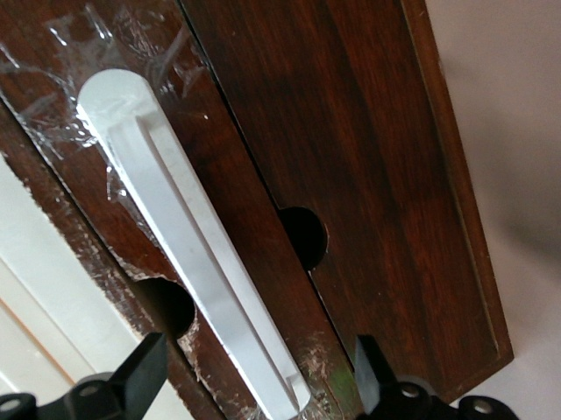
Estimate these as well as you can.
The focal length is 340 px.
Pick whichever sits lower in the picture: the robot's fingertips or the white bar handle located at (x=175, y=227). the robot's fingertips
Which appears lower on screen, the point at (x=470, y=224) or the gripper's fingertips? the gripper's fingertips
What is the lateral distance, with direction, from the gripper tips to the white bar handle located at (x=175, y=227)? 3.7 centimeters to the left
